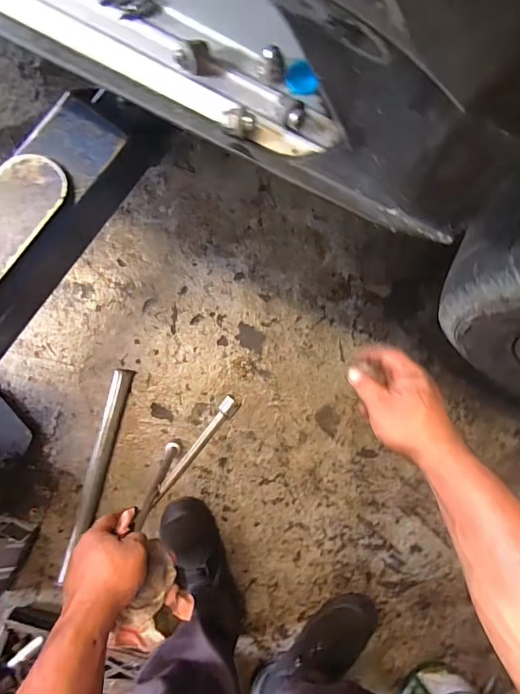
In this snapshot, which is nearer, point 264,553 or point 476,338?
point 476,338

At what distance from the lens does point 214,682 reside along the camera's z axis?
0.594 m

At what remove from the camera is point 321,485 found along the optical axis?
92.6cm

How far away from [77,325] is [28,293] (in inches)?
13.70

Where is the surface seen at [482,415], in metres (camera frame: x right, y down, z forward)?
(0.502, 0.153, 0.982)

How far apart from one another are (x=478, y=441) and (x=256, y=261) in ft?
2.101

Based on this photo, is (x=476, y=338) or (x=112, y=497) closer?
(x=476, y=338)

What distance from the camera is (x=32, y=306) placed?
566 millimetres

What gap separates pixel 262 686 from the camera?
82.1 centimetres

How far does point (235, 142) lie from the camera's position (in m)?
0.435

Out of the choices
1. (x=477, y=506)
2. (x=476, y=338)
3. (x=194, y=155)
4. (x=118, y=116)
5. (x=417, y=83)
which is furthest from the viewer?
(x=194, y=155)

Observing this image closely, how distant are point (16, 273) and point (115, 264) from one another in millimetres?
414

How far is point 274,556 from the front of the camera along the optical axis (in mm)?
900

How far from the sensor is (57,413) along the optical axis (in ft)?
2.806

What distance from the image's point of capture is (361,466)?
0.943 m

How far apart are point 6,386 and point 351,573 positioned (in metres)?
0.795

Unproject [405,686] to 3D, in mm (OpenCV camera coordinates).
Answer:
(306, 713, 916)

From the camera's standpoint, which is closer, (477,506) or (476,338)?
(477,506)

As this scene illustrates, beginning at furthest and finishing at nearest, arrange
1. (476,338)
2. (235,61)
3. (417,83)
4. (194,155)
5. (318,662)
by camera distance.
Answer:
(194,155), (318,662), (476,338), (235,61), (417,83)

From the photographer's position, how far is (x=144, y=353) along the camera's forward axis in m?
0.888

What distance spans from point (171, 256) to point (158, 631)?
0.670m

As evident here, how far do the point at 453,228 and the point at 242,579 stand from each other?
2.536 ft

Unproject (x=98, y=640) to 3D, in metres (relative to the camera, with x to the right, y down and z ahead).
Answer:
(-0.148, 0.269, 0.400)
